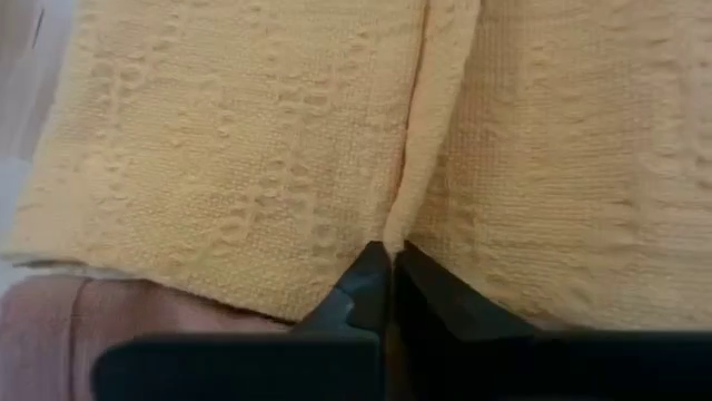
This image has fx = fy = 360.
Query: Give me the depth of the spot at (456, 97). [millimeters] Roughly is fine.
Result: 116 mm
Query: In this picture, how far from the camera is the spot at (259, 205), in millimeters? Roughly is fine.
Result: 115 mm
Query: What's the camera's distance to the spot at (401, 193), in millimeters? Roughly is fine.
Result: 113 mm
